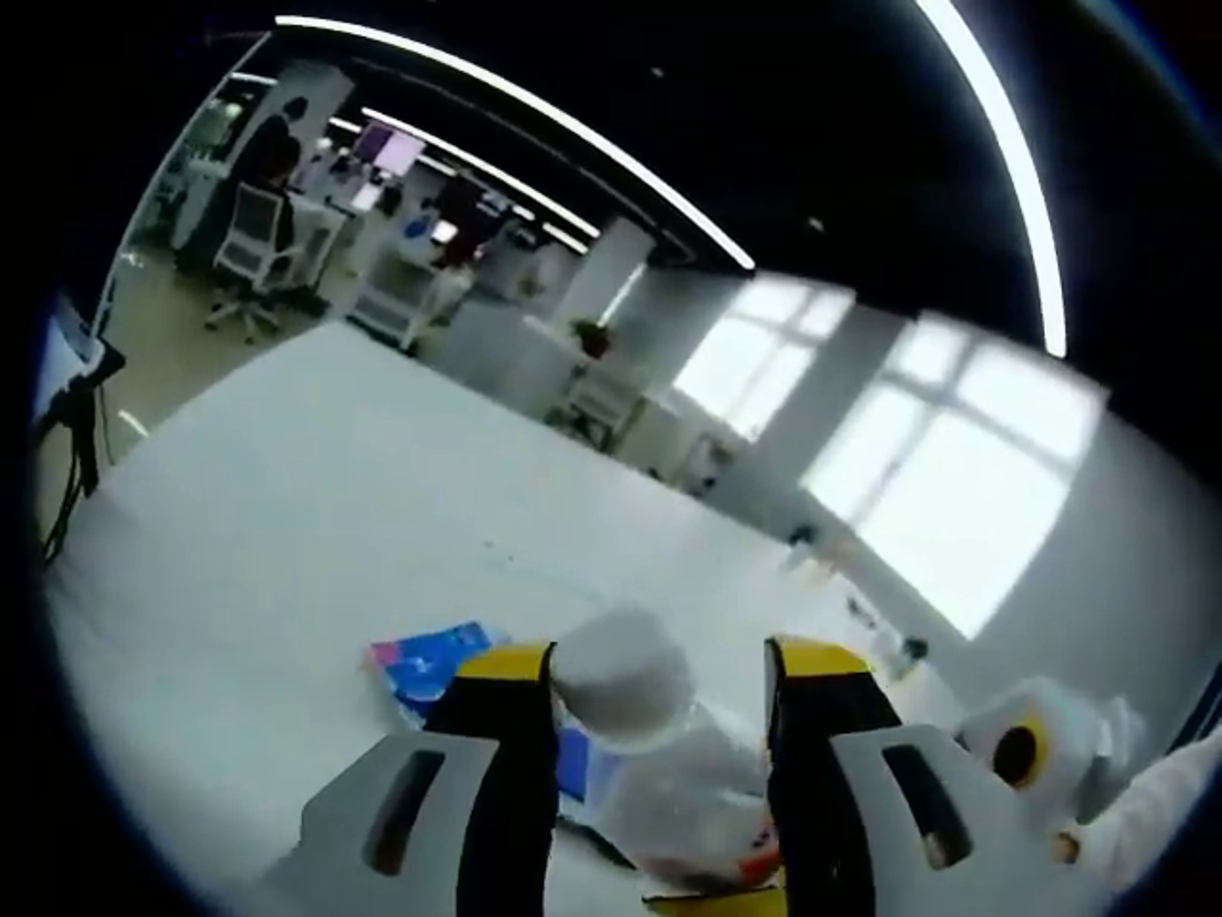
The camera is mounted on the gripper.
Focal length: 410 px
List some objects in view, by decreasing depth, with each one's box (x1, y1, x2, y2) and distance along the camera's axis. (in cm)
- green potted plant: [571, 319, 611, 359]; 336.9 cm
- white office chair: [550, 361, 643, 453]; 321.5 cm
- computer monitor: [349, 183, 384, 212]; 202.5 cm

